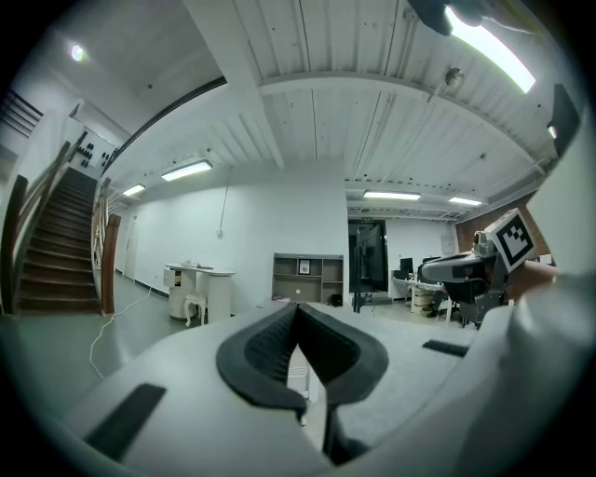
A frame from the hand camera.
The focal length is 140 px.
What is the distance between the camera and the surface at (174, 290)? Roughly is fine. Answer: 152 cm
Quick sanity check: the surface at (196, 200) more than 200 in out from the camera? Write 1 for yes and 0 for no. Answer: 0
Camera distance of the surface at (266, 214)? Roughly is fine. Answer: 207 cm
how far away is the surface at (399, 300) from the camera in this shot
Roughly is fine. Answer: 352 cm
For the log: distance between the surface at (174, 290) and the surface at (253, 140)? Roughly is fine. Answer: 247 cm
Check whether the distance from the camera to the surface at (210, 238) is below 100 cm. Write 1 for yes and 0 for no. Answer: 0
